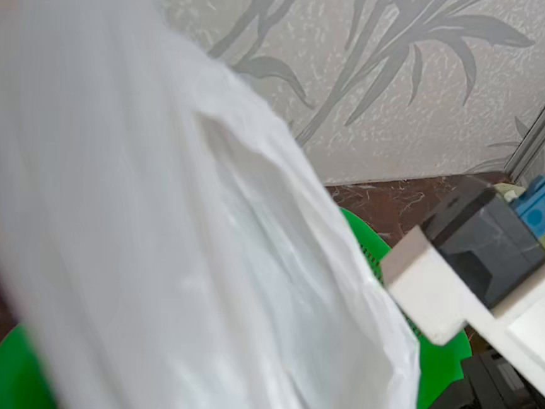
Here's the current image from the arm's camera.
The distance from the camera to the spot at (292, 4) is 21.0 in.
Along the camera's viewing axis, the spot at (27, 387) is 13.2 in out.
Between the spot at (521, 45) and the spot at (491, 254), the lens is nearest to the spot at (491, 254).
The distance separating the spot at (491, 254) and the spot at (364, 17) is roughly 20.4 in.
